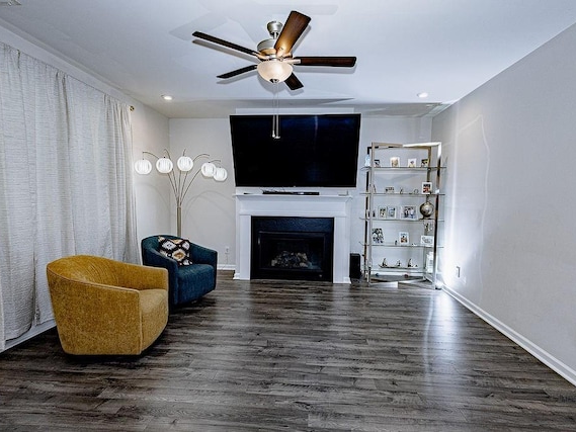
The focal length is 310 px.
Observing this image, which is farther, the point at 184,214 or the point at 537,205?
the point at 184,214

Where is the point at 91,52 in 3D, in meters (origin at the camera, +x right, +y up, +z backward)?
(-1.98, 1.65, -3.10)

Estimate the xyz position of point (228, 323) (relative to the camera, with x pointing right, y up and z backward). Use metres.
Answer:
(-0.65, -1.17, -3.36)

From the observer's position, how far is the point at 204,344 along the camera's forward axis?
287 centimetres

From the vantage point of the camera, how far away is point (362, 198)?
5.47m

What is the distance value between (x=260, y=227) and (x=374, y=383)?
325 cm

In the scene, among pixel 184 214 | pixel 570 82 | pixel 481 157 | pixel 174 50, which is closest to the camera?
pixel 570 82

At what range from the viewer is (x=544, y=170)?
273cm

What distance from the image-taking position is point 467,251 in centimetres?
409

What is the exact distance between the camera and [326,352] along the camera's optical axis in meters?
2.75

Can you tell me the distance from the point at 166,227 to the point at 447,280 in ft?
15.8

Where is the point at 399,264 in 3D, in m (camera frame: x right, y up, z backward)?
(1.96, -0.85, -5.39)

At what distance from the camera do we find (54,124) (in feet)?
10.4

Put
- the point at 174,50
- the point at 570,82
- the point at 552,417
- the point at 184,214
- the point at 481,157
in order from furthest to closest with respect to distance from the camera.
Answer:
the point at 184,214, the point at 481,157, the point at 174,50, the point at 570,82, the point at 552,417

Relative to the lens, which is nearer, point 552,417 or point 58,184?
point 552,417

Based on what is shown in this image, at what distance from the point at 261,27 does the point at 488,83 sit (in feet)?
9.23

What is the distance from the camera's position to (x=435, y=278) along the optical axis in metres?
4.74

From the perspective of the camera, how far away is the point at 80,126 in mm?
3507

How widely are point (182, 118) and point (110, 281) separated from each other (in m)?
3.56

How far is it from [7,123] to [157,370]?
246cm

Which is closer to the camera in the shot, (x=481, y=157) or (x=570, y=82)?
(x=570, y=82)

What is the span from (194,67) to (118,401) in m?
3.17

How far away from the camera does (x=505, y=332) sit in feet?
10.4
